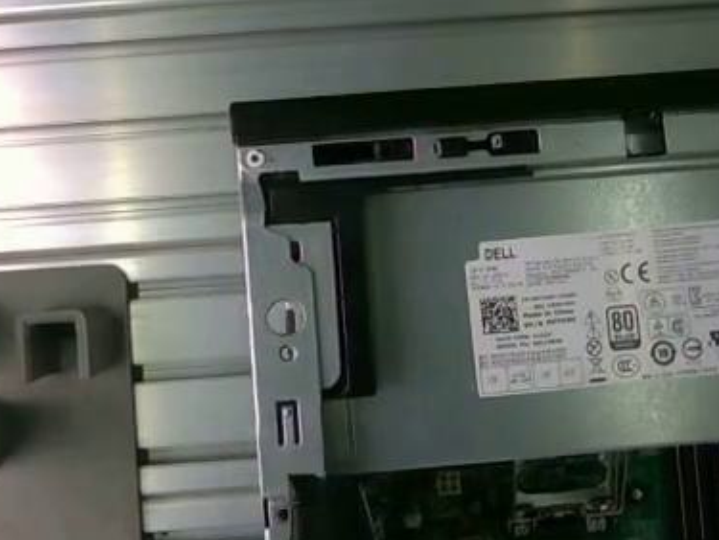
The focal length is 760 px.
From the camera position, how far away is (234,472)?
0.36 m

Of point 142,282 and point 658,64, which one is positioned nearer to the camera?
point 142,282

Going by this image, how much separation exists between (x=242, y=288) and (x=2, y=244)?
118 millimetres

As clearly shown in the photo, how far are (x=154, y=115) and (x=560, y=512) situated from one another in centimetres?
26.3

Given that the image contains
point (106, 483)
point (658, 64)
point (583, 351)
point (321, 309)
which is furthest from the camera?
point (658, 64)

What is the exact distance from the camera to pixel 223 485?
0.36 meters

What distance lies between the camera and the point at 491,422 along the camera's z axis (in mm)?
214

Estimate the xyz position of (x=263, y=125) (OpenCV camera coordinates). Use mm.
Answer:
(-25, -38, 195)

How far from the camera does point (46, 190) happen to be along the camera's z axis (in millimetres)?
353

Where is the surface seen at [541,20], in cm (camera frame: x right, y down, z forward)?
(9.0, -12.4, 38.0)

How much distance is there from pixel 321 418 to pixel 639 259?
9.9cm

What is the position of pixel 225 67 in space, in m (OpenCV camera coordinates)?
(-0.066, -0.099, 0.362)

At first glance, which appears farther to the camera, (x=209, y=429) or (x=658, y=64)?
(x=658, y=64)

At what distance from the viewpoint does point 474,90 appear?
0.665 feet

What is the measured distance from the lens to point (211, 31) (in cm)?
36.1

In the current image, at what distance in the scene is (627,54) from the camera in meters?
0.39

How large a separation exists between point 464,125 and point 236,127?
60mm

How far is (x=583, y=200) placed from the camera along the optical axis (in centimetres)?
21.6

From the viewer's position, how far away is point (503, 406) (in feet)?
0.70

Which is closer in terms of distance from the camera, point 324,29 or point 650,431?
point 650,431

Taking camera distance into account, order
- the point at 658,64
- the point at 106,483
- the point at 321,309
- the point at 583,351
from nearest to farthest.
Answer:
the point at 321,309
the point at 583,351
the point at 106,483
the point at 658,64

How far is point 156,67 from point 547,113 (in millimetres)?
221

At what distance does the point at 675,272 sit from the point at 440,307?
67mm
